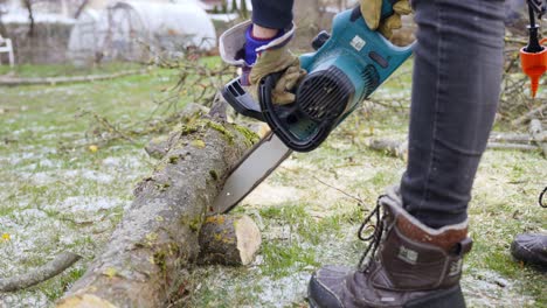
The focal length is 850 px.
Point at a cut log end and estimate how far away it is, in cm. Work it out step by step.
Position in the image: (229, 240)
Edge pixels: (200, 244), (260, 236)
Size in pixels = √((260 - 200)² + (244 - 236)²) = 61 px
Real size ≈ 17.3 cm
Distance = focal length × real size / size in pixels = 850 × 17.3 / 61 = 241.1 cm
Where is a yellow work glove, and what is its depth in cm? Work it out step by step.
Position in the image: (263, 62)
Edge pixels: (222, 34), (297, 84)
Size in pixels = √((297 - 222)² + (84 - 34)²) = 90 px
Real size ≈ 22.8 cm
Distance = focal length × real size / size in pixels = 850 × 22.8 / 90 = 215.3 cm
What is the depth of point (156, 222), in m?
2.16
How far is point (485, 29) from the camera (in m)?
1.70
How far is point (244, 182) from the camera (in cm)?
258.1
